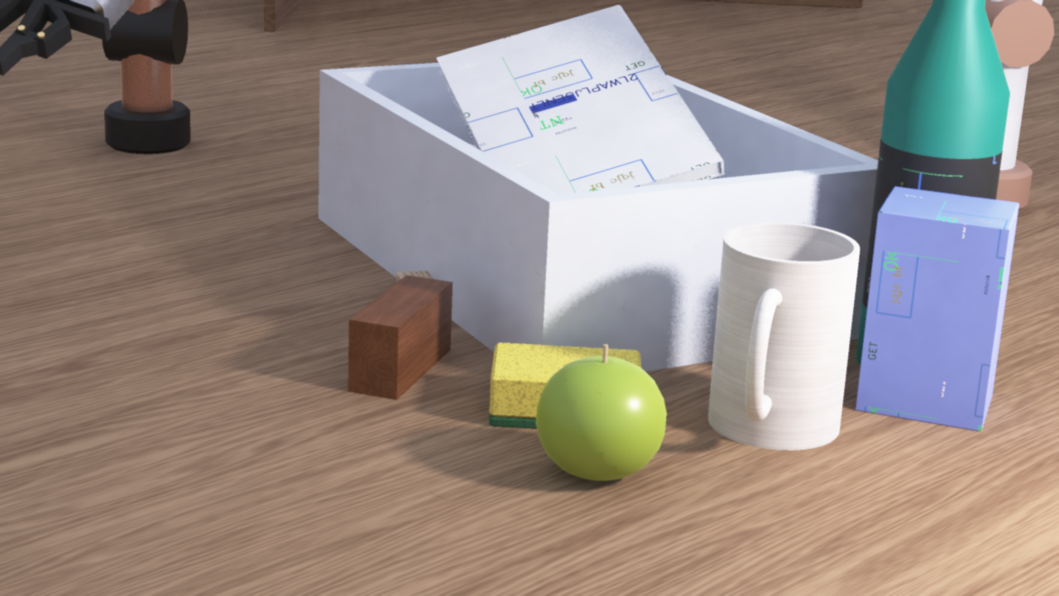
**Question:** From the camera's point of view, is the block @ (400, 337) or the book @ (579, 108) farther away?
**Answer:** The book

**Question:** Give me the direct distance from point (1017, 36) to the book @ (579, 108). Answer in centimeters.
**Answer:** 43.3 cm

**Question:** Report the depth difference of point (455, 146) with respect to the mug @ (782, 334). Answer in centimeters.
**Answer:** 17.3 cm

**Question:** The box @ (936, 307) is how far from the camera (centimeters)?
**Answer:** 108.6 cm

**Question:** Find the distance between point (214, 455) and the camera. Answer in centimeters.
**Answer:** 101.7 cm

